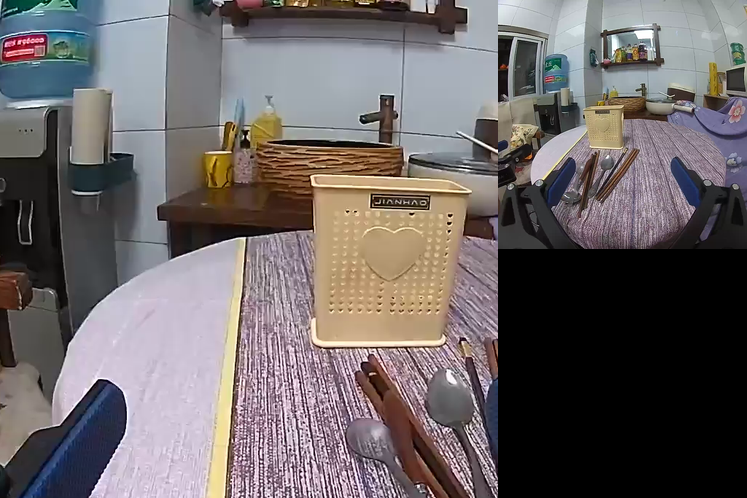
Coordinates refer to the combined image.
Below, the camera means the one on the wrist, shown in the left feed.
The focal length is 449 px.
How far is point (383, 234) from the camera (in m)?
0.389
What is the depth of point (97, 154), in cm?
88.9
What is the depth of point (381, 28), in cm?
128.6
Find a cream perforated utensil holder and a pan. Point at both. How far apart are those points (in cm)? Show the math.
Cream perforated utensil holder: at (388, 260), depth ≈ 39.7 cm
Pan: at (491, 194), depth ≈ 95.4 cm
Difference in the image plane ≈ 37.1 cm
Depth difference = 95.4 - 39.7 = 55.7 cm
Straight-line distance = √(difference in the image plane² + depth difference²) = √(37.1² + 55.7²) = 66.9 cm
